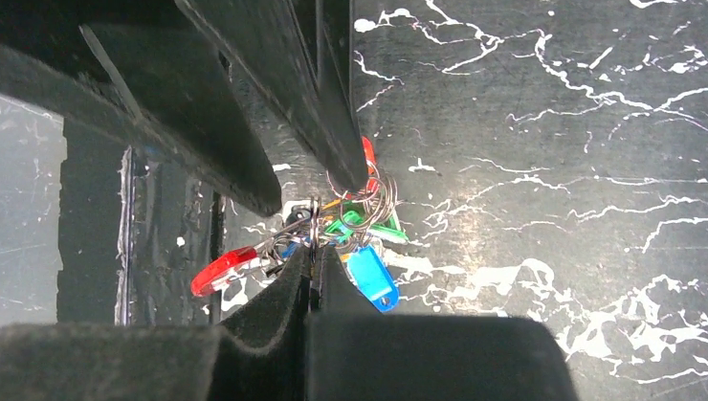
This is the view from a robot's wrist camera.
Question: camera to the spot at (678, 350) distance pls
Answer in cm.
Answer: 25.4 centimeters

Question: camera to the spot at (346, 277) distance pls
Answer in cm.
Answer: 10.9 centimeters

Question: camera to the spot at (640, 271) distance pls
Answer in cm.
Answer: 25.6 centimeters

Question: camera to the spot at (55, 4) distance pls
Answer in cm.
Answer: 7.4 centimeters

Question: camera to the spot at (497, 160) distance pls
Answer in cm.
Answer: 26.5 centimeters

